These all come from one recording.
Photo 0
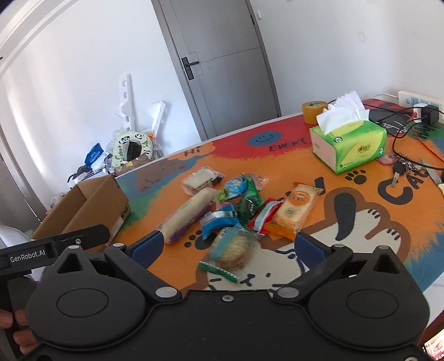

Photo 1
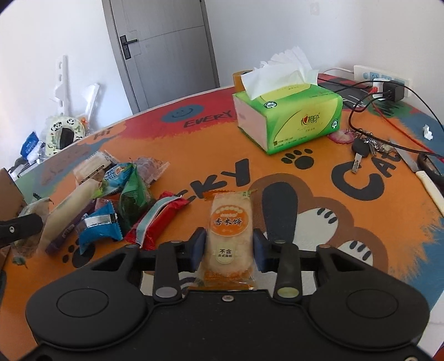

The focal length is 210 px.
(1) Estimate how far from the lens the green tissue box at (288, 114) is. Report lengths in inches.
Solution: 9.0
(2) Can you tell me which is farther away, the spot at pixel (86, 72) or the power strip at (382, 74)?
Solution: spot at pixel (86, 72)
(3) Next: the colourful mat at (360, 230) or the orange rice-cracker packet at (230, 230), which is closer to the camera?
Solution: orange rice-cracker packet
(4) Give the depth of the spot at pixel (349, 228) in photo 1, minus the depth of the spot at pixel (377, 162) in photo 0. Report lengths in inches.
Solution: -6.5
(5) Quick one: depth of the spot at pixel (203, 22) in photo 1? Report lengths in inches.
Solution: 57.8
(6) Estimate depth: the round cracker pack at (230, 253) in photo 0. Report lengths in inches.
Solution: 9.8
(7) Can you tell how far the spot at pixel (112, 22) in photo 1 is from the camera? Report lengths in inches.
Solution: 45.6
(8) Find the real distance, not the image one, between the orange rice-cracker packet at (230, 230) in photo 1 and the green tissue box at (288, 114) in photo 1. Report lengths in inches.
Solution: 6.4
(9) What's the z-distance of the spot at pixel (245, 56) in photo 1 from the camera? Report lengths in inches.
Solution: 46.7
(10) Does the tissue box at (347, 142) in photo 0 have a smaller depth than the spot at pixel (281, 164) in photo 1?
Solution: No.
